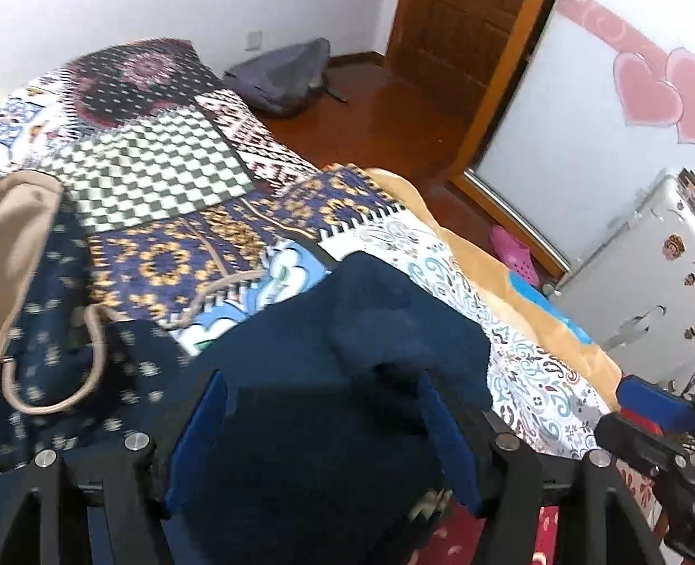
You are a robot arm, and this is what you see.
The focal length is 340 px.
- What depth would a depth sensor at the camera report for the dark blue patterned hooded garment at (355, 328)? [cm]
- ~16.4 cm
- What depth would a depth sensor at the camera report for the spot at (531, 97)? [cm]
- ~80.9 cm
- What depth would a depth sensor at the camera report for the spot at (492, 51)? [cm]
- ~124.5 cm
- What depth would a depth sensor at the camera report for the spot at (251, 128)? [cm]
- ~40.9 cm
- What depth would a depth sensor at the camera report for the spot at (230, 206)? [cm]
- ~33.4 cm
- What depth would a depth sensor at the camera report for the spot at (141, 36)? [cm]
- ~82.4 cm
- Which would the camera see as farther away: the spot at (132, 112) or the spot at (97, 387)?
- the spot at (132, 112)
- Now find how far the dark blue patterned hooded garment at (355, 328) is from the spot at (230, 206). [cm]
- ~23.4 cm
